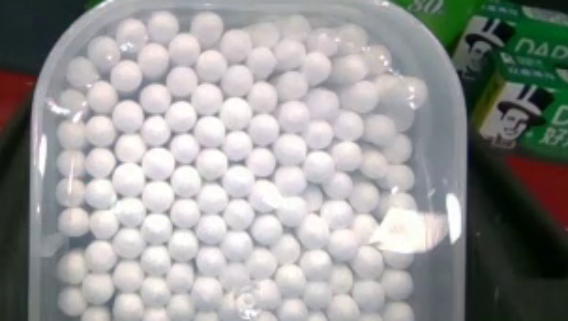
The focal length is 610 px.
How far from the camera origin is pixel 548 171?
38.5 centimetres

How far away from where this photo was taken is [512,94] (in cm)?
35.5

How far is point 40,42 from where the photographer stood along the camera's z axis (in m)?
0.35

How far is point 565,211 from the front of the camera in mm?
398
